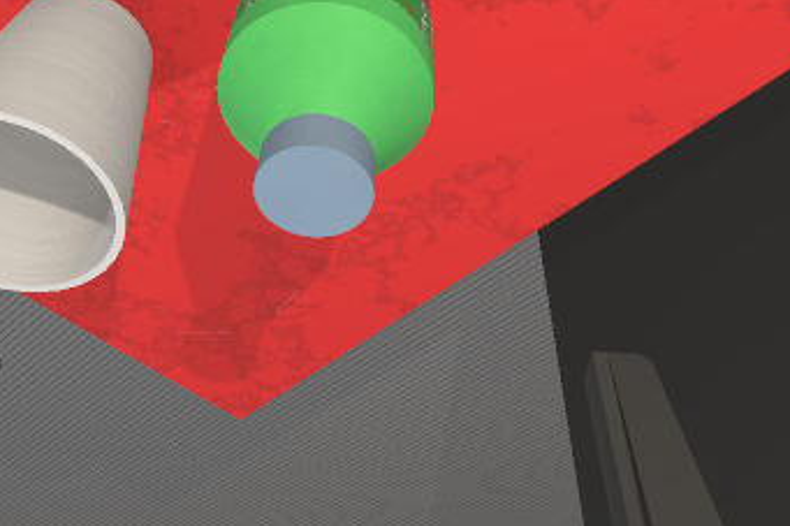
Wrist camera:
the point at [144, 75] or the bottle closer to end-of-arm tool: The bottle.
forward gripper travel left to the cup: 7.1 inches.
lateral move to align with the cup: 4.9 inches left.
